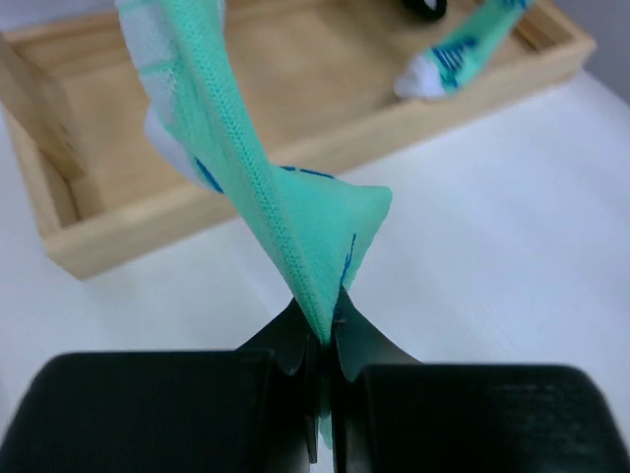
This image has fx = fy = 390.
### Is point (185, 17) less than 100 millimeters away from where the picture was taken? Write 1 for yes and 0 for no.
1

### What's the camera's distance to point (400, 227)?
35.2 centimeters

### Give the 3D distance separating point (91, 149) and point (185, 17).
34.2 centimeters

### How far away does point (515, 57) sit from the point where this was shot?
47.1 centimeters

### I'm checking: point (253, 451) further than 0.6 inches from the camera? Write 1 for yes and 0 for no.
1

